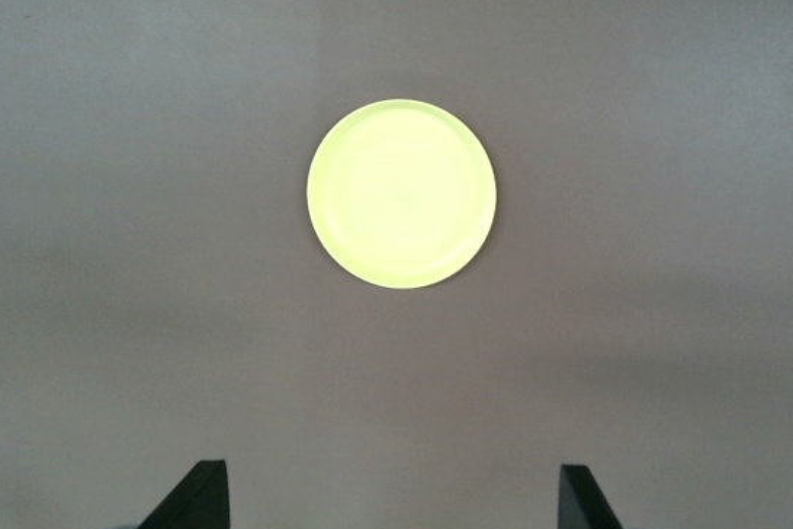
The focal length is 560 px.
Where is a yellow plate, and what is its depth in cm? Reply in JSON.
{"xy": [401, 191], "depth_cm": 56.5}
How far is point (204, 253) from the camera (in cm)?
58.8
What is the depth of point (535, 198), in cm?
56.5
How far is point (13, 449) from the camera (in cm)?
65.3
